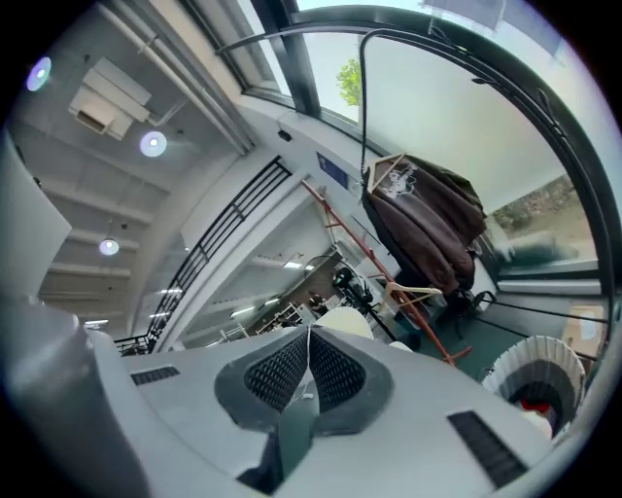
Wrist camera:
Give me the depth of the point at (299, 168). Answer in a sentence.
From the viewpoint of this photo, the point at (299, 168) is 7.6 ft away.
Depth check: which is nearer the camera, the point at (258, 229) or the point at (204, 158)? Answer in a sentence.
From the camera's viewpoint, the closer of the point at (258, 229) and the point at (204, 158) is the point at (258, 229).
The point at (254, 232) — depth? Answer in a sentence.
As far as I can tell, the point at (254, 232) is 8.0 ft from the camera.
